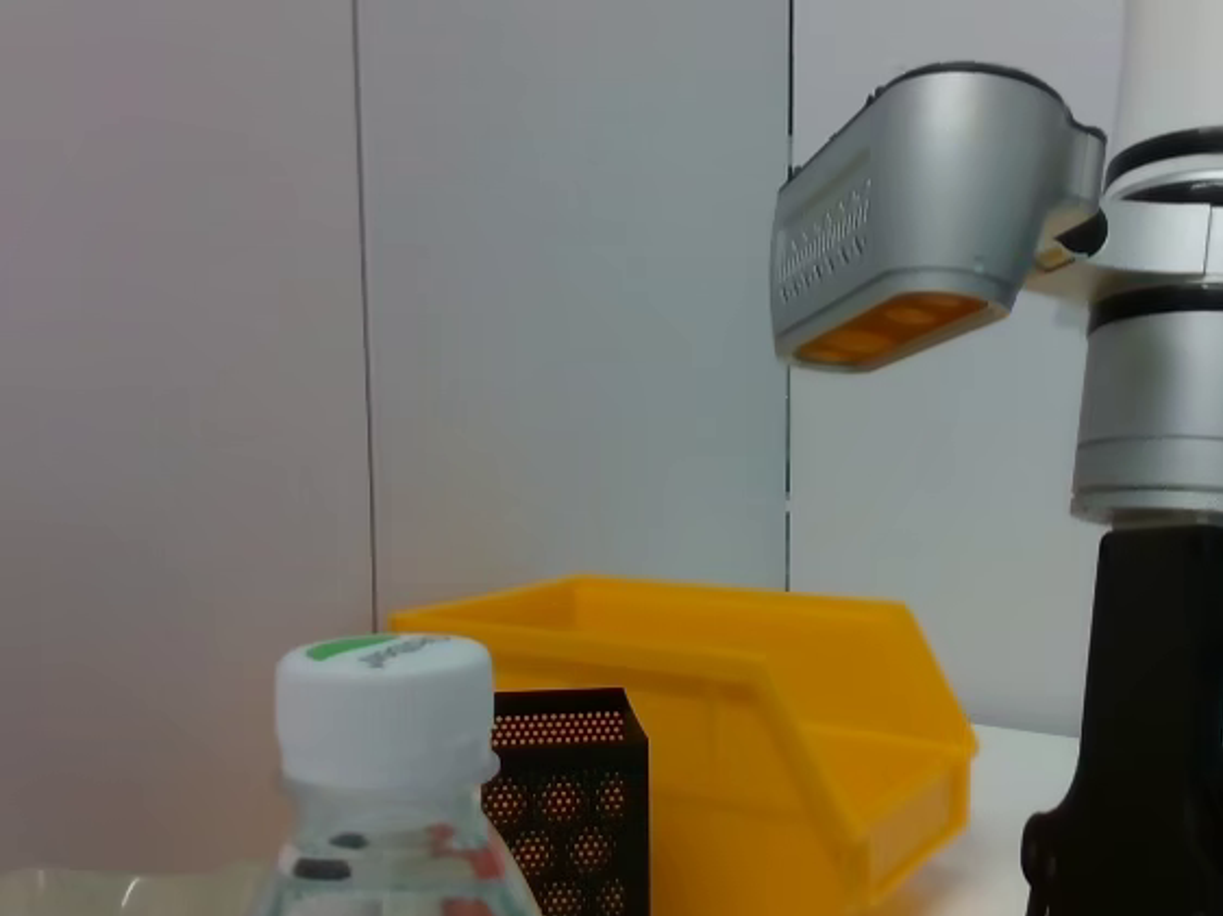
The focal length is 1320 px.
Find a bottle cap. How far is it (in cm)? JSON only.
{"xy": [379, 712], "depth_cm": 18.6}
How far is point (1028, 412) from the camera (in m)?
0.846
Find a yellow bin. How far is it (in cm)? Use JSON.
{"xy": [751, 773], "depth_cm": 48.7}
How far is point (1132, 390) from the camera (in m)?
0.294
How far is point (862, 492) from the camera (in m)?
0.903
